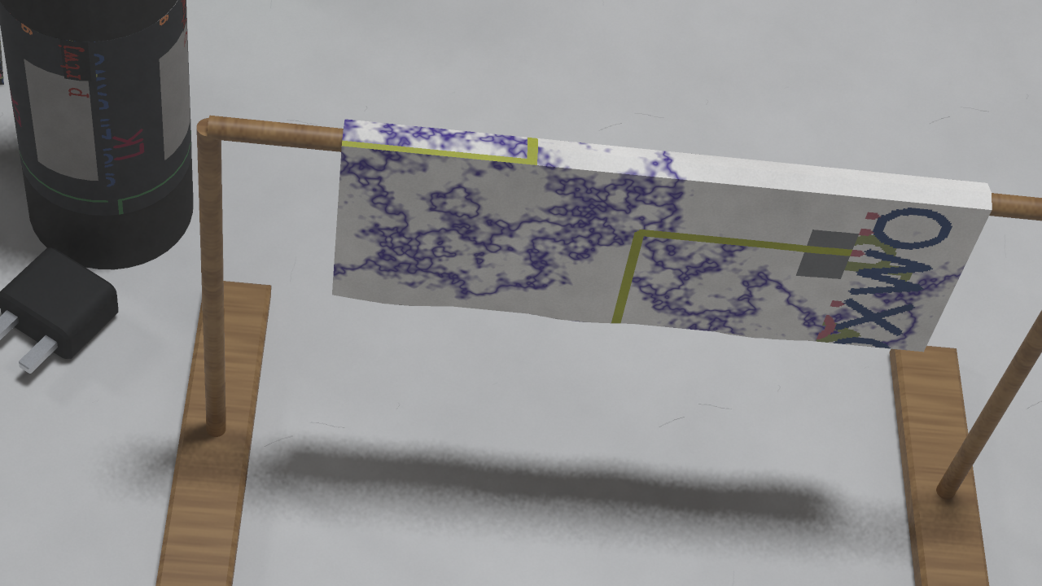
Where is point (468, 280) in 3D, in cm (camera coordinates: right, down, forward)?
(-2.0, -0.5, 68.7)

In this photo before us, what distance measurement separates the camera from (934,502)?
0.81 metres

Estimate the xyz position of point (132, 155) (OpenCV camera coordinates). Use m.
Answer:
(-0.166, -0.059, 0.790)

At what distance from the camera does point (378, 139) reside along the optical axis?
633 mm

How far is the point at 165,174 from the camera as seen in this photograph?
81.5cm

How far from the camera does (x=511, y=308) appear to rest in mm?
699

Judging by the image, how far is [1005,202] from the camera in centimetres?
65.3

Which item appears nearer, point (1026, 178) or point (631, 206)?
point (631, 206)

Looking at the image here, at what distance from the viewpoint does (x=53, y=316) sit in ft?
2.63

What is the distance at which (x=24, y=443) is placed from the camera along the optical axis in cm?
78.9

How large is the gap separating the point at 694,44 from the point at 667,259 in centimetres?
33.0

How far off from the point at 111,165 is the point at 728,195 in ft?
0.94

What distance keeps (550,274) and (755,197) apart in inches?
3.31

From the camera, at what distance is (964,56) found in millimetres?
998

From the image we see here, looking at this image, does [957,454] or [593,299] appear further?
[957,454]

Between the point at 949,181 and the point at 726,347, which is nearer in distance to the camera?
the point at 949,181

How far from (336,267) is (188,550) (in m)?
0.15

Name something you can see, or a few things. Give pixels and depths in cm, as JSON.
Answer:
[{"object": "plug", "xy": [56, 307], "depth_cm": 80.5}]
